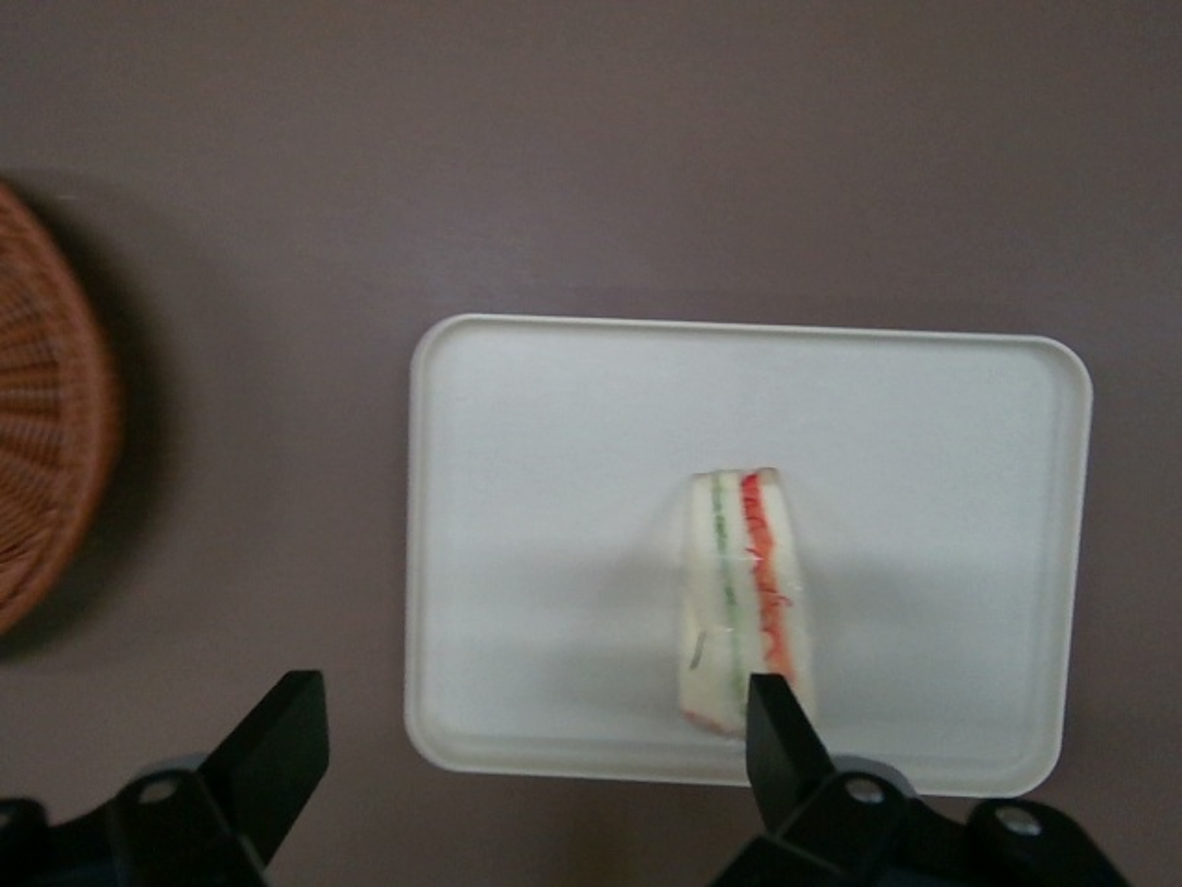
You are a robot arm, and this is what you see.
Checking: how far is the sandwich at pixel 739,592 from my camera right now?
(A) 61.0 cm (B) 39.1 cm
B

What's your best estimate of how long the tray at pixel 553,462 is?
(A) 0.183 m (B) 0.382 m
B

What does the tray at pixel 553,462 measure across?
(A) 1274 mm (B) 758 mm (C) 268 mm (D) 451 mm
C

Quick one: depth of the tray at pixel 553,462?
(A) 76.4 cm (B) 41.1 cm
B

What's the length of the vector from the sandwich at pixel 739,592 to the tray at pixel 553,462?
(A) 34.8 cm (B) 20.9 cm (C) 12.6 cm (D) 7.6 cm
C

